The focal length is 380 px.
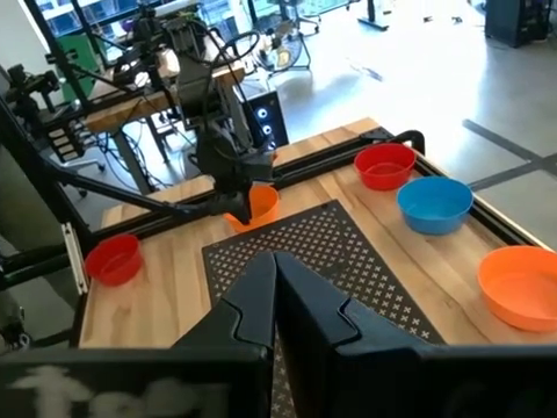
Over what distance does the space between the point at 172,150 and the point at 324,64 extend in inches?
78.18

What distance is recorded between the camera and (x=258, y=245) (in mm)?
538

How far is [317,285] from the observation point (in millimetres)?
84

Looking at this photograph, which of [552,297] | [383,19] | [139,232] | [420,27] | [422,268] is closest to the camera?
[552,297]

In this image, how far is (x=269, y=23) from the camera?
14.736ft

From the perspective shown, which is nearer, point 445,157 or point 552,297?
point 552,297

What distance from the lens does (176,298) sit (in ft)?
2.219

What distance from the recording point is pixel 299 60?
4.339 meters

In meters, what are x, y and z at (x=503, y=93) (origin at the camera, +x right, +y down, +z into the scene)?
(1.525, -0.788, 2.707)

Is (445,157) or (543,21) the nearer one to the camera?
(445,157)

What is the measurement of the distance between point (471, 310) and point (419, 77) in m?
3.124

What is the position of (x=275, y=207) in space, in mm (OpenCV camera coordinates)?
(-8, -3, 761)

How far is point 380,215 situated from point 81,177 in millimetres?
594

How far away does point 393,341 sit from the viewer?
0.062 meters

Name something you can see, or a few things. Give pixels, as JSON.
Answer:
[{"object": "orange bowl", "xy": [258, 206]}]

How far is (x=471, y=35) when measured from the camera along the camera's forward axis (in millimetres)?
3711

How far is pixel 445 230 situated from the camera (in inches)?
25.67

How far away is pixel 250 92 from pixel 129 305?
2.191 m
